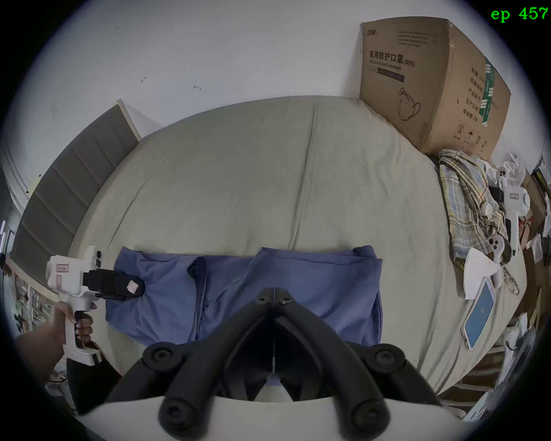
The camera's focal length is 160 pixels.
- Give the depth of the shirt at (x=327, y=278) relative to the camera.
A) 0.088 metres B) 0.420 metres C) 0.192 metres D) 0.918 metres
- C
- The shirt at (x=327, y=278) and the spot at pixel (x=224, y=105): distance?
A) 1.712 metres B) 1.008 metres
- B
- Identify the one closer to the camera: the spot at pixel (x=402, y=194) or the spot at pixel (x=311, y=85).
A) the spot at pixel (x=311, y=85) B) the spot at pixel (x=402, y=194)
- B
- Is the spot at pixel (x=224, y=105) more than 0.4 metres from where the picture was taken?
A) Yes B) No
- A
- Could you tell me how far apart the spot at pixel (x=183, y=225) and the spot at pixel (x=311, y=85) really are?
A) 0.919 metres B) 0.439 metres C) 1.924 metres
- A
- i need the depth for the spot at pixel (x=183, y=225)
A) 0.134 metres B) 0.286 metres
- B
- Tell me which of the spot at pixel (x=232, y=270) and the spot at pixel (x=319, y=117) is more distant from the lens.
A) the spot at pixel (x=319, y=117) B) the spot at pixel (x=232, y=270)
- A
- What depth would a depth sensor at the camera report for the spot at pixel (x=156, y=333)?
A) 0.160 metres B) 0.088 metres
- A
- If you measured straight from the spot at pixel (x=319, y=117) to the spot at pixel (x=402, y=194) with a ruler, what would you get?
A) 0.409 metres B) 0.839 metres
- A
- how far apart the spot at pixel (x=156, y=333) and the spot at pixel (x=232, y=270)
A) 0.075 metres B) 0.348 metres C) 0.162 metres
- C
